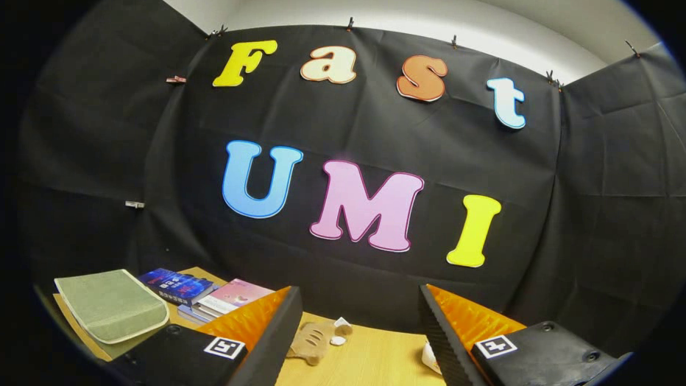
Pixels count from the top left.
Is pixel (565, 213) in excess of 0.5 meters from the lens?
Yep
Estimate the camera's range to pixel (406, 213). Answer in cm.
82.2 centimeters
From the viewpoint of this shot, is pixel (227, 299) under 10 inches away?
Nope
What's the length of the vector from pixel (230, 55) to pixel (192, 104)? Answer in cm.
35.0 centimeters
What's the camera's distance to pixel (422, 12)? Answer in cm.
89.0 centimeters
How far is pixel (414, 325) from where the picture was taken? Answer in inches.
30.5 inches
